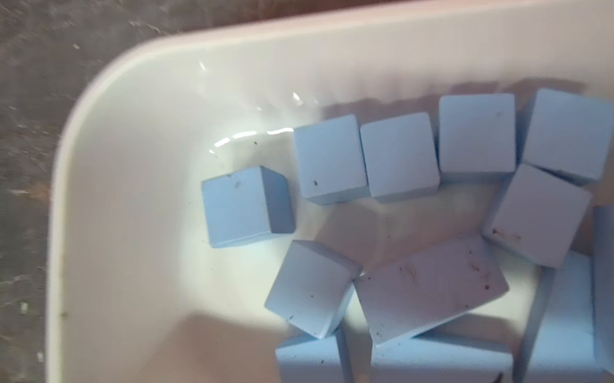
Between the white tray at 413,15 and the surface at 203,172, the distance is 13.2 cm.
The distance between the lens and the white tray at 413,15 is 11.4 cm.
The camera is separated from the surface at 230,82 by 15.7 cm.
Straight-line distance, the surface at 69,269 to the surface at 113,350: 3.7 cm.
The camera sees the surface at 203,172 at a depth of 20.1 cm.
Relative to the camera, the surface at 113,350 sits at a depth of 15.9 cm.
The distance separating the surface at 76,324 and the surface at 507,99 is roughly 18.7 cm.
